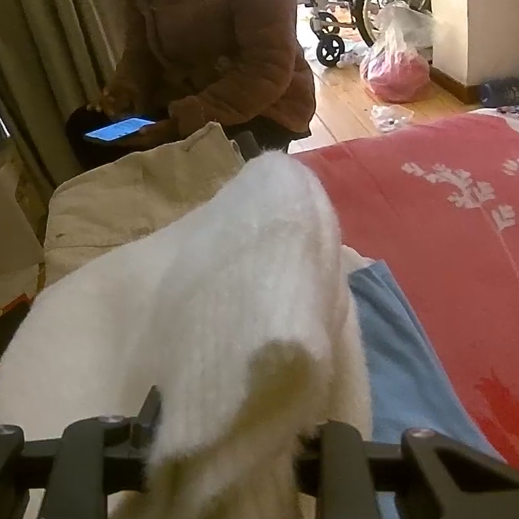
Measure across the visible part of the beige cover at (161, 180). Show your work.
Actual span ≈ 22.2 cm
Endpoints: (45, 240), (234, 144)
Span in pixels = sqrt((234 - 45)^2 + (240 - 144)^2) = 212 px
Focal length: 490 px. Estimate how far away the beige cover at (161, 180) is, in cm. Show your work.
Distance = focal length * actual span / span in pixels = 490 * 22.2 / 212 = 51.3 cm
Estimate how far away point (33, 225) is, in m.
1.42
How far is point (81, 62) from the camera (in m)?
1.28
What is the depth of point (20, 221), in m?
1.37
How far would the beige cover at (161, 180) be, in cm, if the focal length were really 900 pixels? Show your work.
Distance = focal length * actual span / span in pixels = 900 * 22.2 / 212 = 94.2 cm
